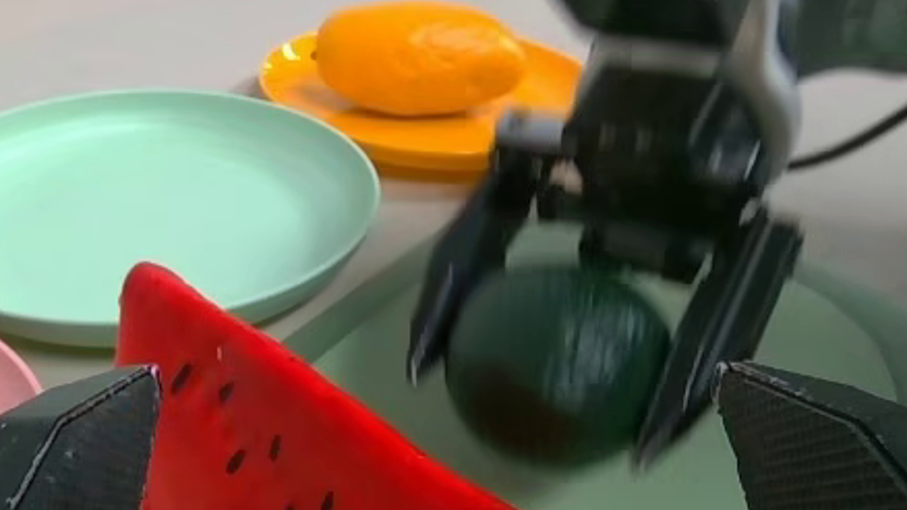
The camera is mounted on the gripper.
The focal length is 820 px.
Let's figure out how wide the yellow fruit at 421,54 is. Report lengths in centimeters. About 5.9 centimeters
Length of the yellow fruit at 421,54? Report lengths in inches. About 4.4 inches
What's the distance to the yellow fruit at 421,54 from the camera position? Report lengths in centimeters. About 41.5 centimeters
